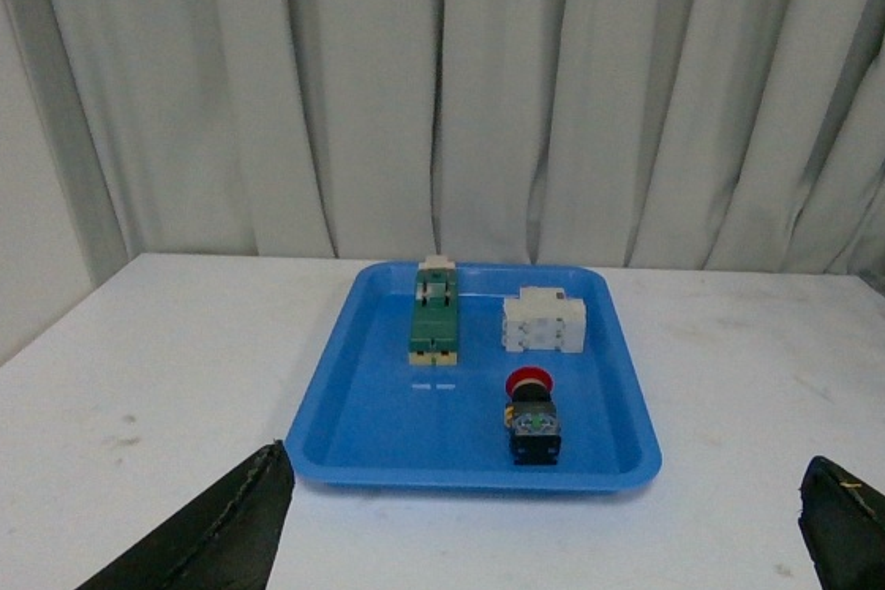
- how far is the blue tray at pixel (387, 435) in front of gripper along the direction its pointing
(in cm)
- Roughly 30.4 centimetres.
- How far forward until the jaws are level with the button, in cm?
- About 28.3 centimetres along the axis.
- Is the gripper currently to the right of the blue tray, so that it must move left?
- yes
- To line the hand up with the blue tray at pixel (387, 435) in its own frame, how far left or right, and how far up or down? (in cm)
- It's 8.0 centimetres to the left and 25.7 centimetres down.
